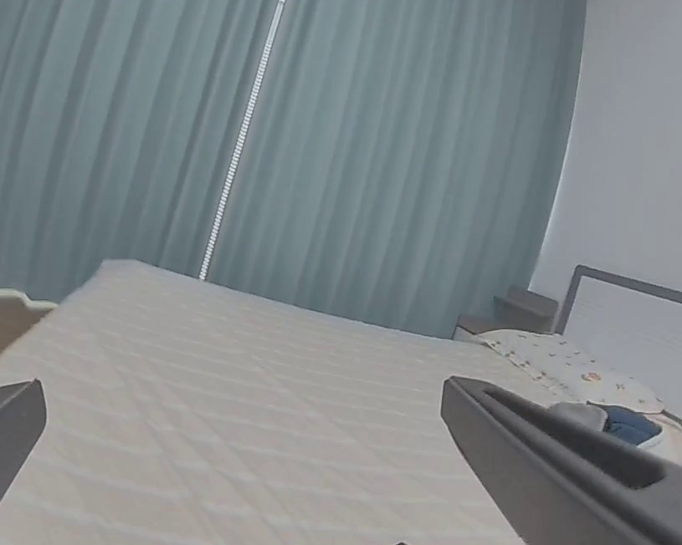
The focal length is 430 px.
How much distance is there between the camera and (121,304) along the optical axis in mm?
1048

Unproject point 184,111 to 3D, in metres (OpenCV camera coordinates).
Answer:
(-0.634, -0.656, 1.619)

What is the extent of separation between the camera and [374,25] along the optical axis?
1.783m

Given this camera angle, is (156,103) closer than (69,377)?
No

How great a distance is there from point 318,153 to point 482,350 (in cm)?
108.8

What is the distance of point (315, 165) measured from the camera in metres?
1.848

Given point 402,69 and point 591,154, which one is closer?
point 402,69

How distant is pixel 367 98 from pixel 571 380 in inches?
54.19

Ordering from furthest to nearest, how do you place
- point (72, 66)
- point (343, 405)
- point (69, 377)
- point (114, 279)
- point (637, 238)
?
point (637, 238)
point (72, 66)
point (114, 279)
point (343, 405)
point (69, 377)

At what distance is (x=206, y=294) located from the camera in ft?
4.686

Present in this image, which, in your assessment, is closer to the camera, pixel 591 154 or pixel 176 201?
pixel 176 201

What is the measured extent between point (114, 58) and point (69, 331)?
127.8 cm

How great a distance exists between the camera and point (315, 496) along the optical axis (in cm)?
63.0

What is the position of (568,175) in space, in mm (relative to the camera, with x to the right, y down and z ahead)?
(1230, -461, 2223)

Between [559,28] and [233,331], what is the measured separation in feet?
7.550

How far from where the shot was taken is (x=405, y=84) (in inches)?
74.31

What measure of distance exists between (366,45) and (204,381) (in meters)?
1.604

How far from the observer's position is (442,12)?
1868 millimetres

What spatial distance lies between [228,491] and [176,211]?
138.1 cm

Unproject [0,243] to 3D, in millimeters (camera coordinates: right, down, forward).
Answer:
(-1456, -65, 1517)

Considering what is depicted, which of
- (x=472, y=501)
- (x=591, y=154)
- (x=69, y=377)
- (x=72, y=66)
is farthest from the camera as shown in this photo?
(x=591, y=154)

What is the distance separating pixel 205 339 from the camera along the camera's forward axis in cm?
105.3

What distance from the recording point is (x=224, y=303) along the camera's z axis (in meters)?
1.425
